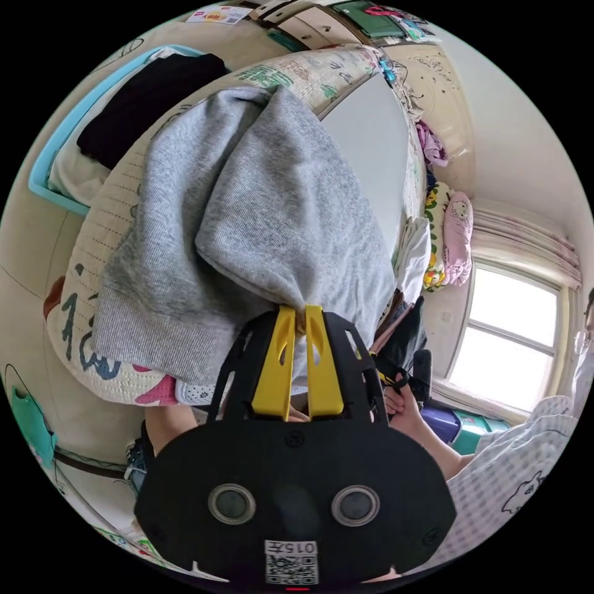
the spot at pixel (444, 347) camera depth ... 1194 millimetres.
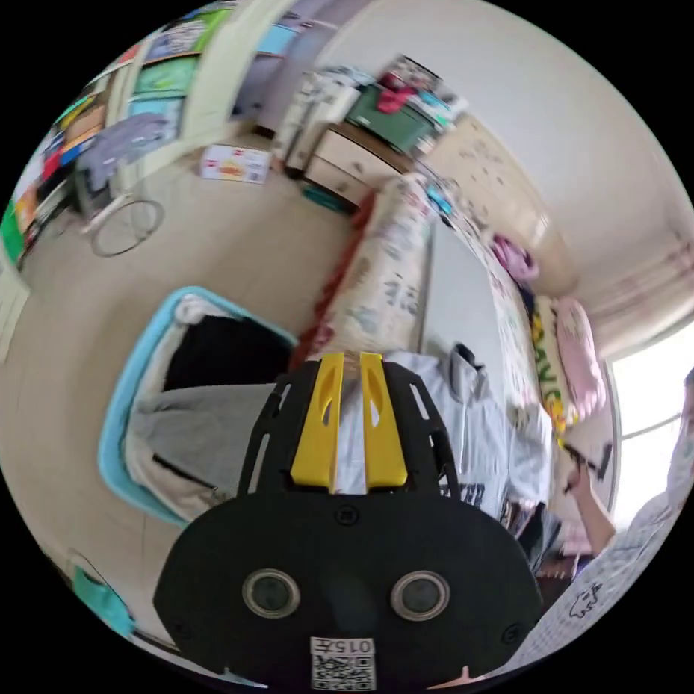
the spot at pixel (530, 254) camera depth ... 1105 millimetres.
